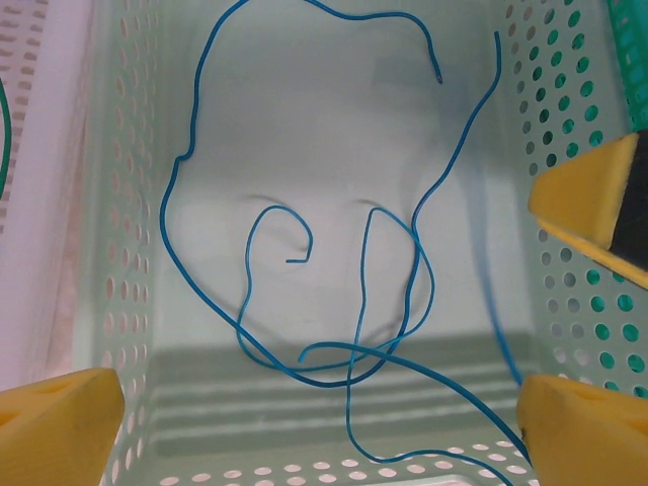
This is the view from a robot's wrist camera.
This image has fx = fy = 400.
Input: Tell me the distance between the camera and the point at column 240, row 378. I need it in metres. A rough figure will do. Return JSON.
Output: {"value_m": 0.22}
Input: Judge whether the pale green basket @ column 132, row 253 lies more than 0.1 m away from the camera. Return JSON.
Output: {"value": true}
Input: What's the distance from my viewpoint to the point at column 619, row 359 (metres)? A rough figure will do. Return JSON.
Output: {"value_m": 0.20}
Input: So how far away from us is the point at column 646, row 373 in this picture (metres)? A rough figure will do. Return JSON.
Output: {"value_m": 0.19}
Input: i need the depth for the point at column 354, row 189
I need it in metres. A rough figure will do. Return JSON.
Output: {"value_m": 0.25}
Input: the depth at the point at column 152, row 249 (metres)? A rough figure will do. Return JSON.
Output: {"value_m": 0.22}
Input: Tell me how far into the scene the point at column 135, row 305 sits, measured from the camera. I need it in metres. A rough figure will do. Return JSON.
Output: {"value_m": 0.19}
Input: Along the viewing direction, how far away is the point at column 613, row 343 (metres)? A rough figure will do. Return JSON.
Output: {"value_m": 0.20}
